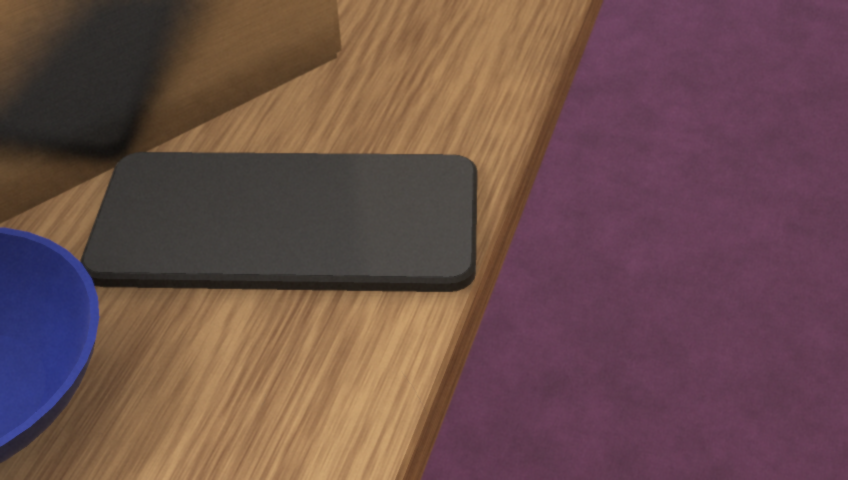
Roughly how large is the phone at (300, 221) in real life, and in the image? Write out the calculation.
Actual span: about 15.8 cm
Edge pixels: (95, 219), (476, 223)
Span in the image = sqrt((476 - 95)^2 + (223 - 219)^2) = 381 px
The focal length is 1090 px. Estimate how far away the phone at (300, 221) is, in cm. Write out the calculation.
Depth = focal length * actual span / span in the image = 1090 * 15.8 / 381 = 45.2 cm
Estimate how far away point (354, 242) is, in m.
0.44
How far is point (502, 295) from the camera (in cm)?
148.0
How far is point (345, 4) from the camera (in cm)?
57.8
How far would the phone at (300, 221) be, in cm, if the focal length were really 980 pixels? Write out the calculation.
Depth = focal length * actual span / span in the image = 980 * 15.8 / 381 = 40.6 cm
